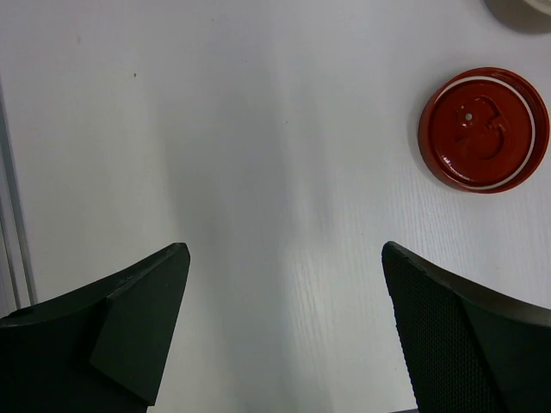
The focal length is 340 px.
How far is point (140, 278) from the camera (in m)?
0.102
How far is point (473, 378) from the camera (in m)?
0.076
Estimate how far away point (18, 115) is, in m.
0.321
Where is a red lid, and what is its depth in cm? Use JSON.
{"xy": [485, 124], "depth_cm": 32.1}
